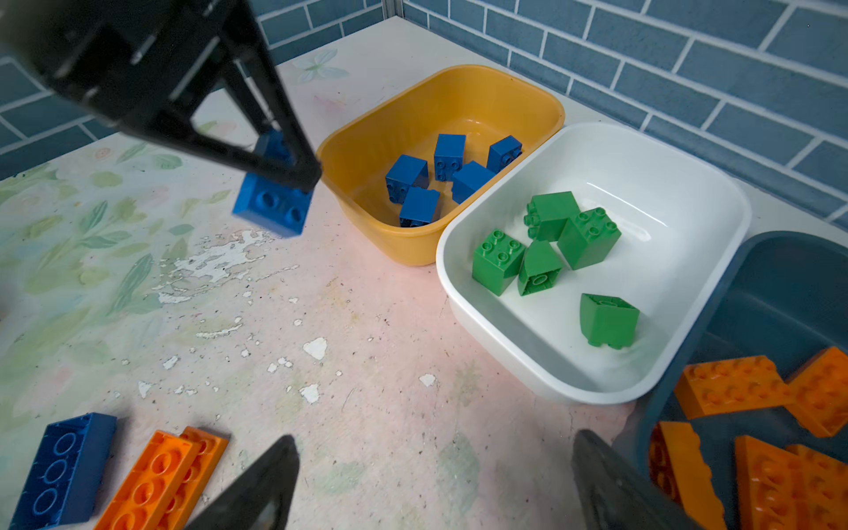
Someone named the side of the orange brick at <734, 385> that the green brick at <590, 236> is on and got it wrong. Which side did they name, right or left? Answer: right
In a horizontally flipped copy of this photo, which side of the green brick at <590, 236> would the orange brick at <734, 385> be on: left or right? Answer: left
